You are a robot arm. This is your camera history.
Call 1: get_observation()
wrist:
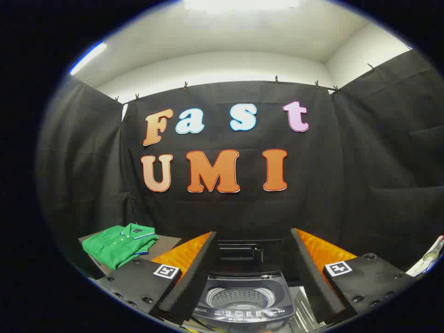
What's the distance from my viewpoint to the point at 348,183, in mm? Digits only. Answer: 791
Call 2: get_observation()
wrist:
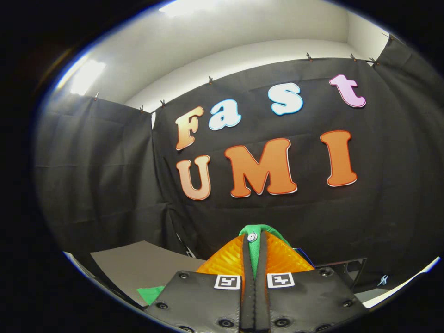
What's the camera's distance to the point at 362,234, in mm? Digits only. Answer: 419
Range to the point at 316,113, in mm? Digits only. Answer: 629
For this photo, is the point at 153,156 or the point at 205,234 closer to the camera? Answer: point at 205,234
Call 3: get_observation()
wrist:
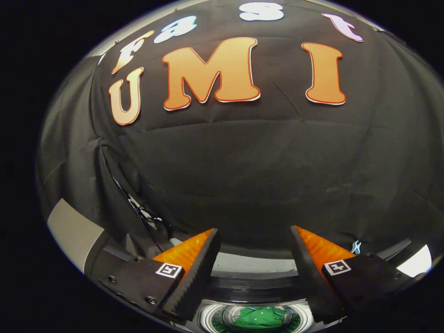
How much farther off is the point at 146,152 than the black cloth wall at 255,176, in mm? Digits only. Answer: 106
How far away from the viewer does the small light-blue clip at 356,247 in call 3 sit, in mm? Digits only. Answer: 570
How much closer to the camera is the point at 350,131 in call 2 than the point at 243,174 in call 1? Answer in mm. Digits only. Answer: 462
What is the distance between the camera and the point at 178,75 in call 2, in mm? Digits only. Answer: 1329
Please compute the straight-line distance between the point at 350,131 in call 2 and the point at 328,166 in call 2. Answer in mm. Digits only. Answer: 258
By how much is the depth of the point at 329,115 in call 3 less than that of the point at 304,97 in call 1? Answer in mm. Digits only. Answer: 587
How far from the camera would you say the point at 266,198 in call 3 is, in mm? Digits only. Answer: 617
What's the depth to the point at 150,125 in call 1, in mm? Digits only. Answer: 1132
